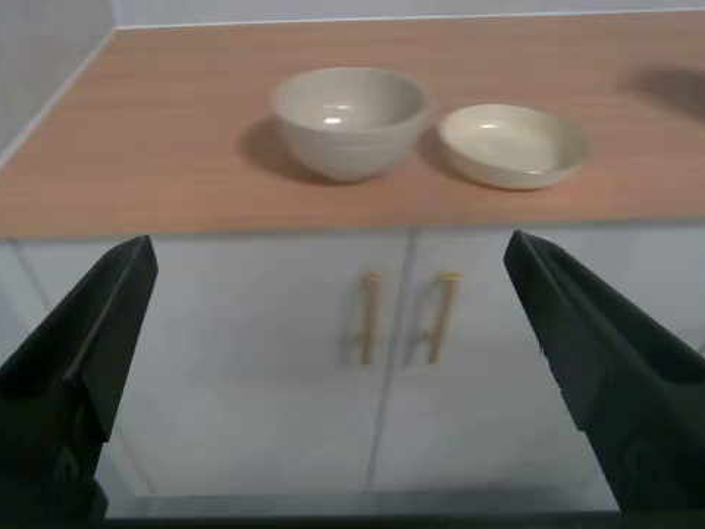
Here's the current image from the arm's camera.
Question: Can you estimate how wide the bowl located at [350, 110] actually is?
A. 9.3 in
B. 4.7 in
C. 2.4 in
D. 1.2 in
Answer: B

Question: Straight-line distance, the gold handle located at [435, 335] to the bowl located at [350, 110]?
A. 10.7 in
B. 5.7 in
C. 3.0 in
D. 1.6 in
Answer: A

